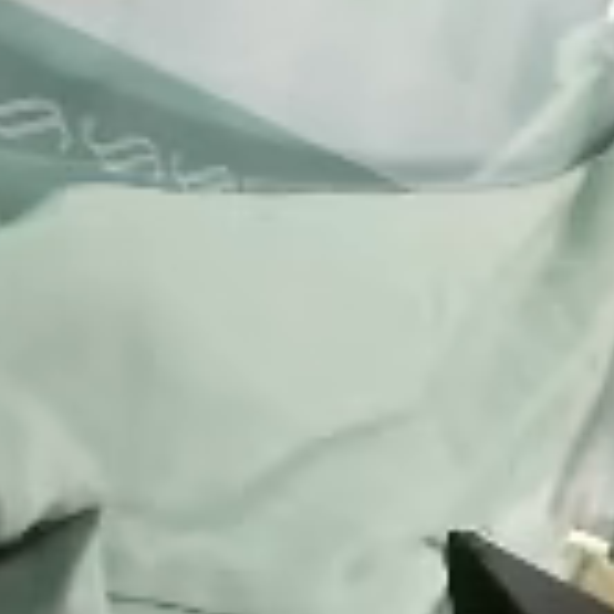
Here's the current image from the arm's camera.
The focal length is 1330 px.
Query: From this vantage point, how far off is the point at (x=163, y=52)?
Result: 28.1 cm.
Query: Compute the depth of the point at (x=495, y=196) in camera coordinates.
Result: 46.4 cm.
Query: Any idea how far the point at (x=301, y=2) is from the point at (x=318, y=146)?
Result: 4.1 cm.
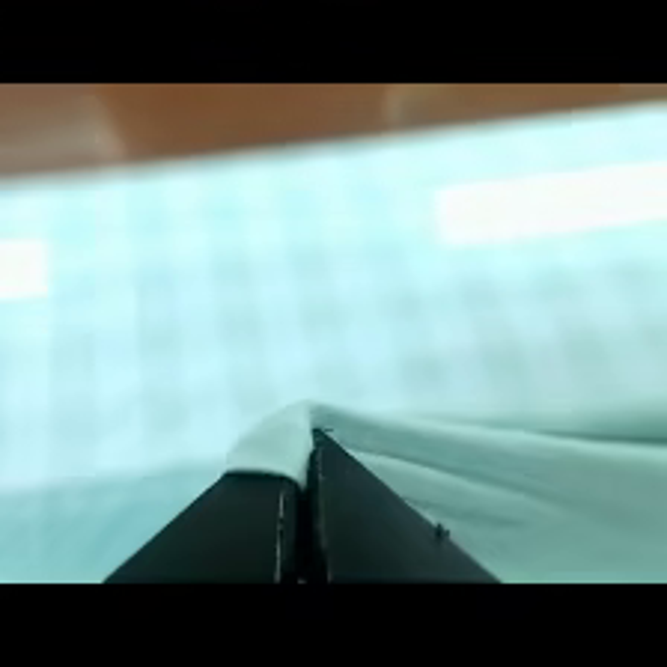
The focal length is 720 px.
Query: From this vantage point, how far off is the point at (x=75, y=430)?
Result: 61.5 cm.
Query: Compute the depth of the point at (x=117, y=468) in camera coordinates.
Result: 59.9 cm.
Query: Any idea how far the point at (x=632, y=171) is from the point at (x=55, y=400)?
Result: 62.5 cm.
